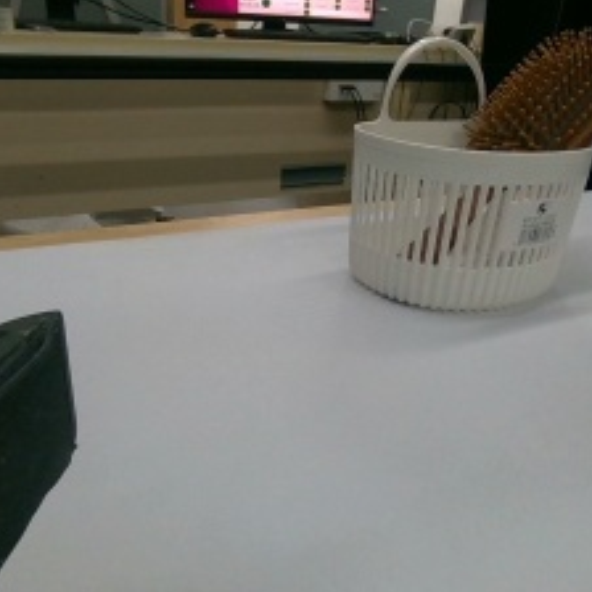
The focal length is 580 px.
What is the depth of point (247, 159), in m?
1.578
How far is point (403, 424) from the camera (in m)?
0.258
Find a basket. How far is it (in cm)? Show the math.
Location: (463, 212)
Edge pixels: (354, 148), (570, 217)
Size in the image = √((570 - 354)² + (217 - 148)²) = 227 px
True size ≈ 14.0 cm
Depth = focal length × true size / size in the image = 580 × 14.0 / 227 = 35.8 cm
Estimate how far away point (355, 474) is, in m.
0.228
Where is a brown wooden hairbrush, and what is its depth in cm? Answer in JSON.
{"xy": [569, 88], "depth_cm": 38.0}
